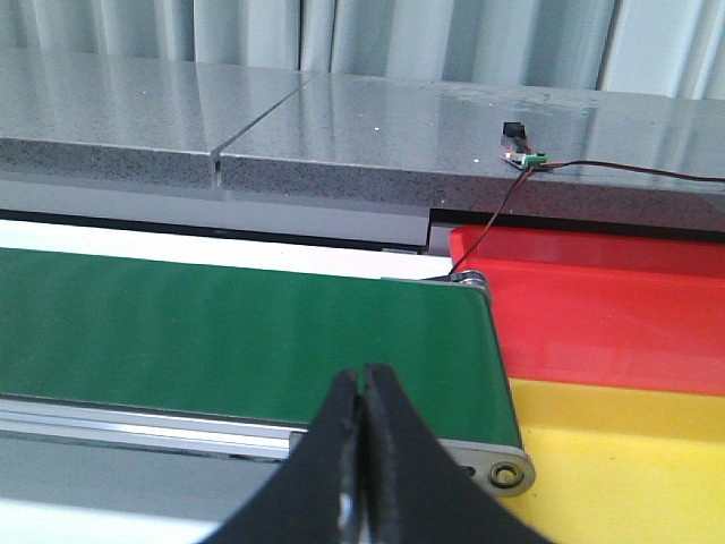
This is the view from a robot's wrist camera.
Query: Would a gripper starting at the right edge of the image have less or more risk of hitting the red tray at x=595, y=308 than one at the left edge?
Result: More
Query: Which side of the yellow tray at x=630, y=459 would you tap to send it toward the middle of the picture, left or right?
Result: Right
